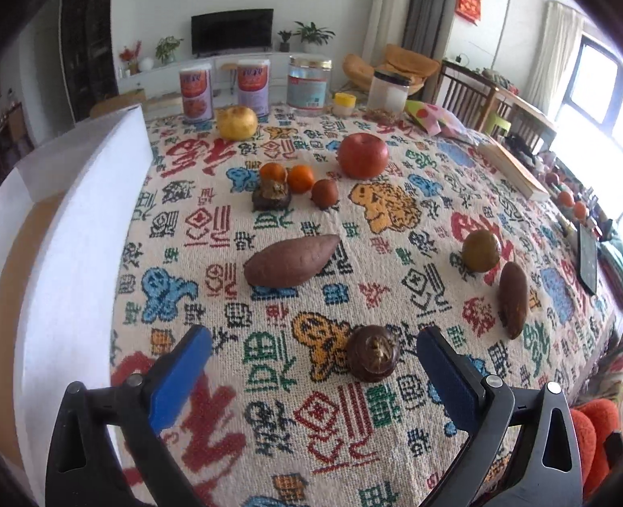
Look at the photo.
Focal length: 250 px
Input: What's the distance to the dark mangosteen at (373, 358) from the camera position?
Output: That's 15 centimetres.
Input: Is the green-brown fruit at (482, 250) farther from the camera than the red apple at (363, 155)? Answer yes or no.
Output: No
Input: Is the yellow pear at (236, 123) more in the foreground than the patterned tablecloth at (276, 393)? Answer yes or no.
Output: No
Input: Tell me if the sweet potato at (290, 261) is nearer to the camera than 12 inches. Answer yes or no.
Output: Yes
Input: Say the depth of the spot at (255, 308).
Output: Estimated at 19 centimetres.
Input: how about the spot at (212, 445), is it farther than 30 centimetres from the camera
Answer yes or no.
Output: No
